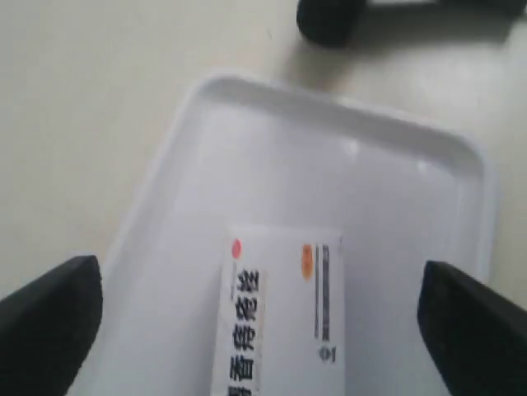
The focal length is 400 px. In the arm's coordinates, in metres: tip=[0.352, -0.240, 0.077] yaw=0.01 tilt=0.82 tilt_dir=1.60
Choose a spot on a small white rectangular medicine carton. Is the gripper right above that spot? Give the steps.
Small white rectangular medicine carton: pixel (280, 313)
Where the gripper would land: (268, 315)
Error right in the picture ≈ 0.005 m
Error up in the picture ≈ 0.001 m
Picture right, in the arm's axes = (cos(yaw), sin(yaw)) = (cos(0.01), sin(0.01)) = (1.000, 0.010)
Picture up, in the arm's axes = (-sin(yaw), cos(yaw)) = (-0.010, 1.000)
Move = error right × picture right + error up × picture up = 0.005 × (1.000, 0.010) + 0.001 × (-0.010, 1.000) = (0.005, 0.001) m
Target = tip + move = (0.352, -0.240) + (0.005, 0.001) = (0.357, -0.239) m
Length of the move = √(0.005² + 0.001²) = 0.005 m
Lined up (within 0.02 m)? 0.005 < 0.02, so yes
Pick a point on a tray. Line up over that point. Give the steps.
Tray: pixel (461, 190)
Where the gripper would land: (268, 315)
Error right in the picture ≈ 0.111 m
Error up in the picture ≈ 0.075 m
Picture right, in the arm's axes = (cos(yaw), sin(yaw)) = (cos(0.01), sin(0.01)) = (1.000, 0.010)
Picture up, in the arm's axes = (-sin(yaw), cos(yaw)) = (-0.010, 1.000)
Move = error right × picture right + error up × picture up = 0.111 × (1.000, 0.010) + 0.075 × (-0.010, 1.000) = (0.110, 0.076) m
Target = tip + move = (0.352, -0.240) + (0.110, 0.076) = (0.462, -0.164) m
Length of the move = √(0.110² + 0.076²) = 0.134 m
Lined up to begin with (within 0.02 m)? 0.134 ≥ 0.02, so no
